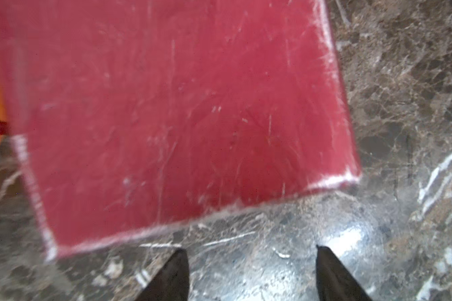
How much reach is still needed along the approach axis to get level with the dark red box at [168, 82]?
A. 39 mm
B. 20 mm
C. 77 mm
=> B
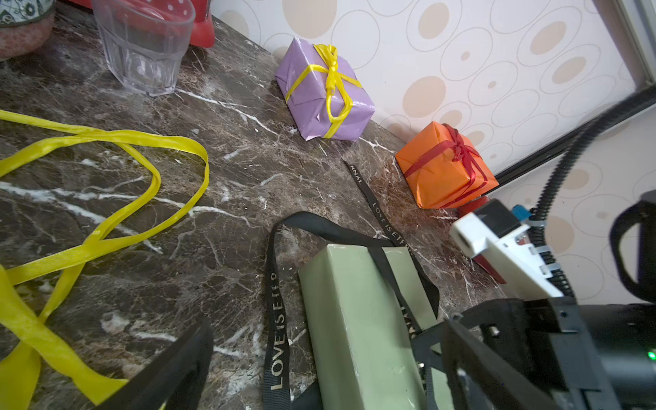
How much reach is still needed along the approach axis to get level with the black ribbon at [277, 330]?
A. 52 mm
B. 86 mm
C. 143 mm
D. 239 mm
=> B
